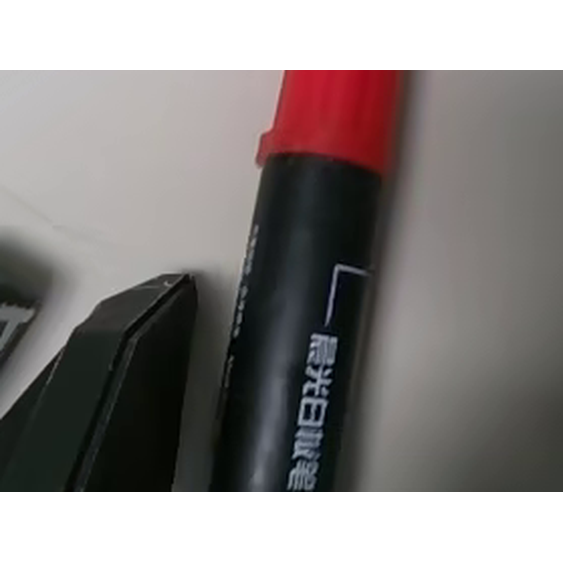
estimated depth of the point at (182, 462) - 12cm
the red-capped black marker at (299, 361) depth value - 11cm
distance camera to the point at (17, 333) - 13cm
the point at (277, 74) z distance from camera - 12cm
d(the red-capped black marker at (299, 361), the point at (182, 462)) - 3cm
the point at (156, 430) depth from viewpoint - 11cm
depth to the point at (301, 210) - 11cm
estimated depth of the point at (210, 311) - 12cm
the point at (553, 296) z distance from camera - 12cm
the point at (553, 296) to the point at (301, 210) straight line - 4cm
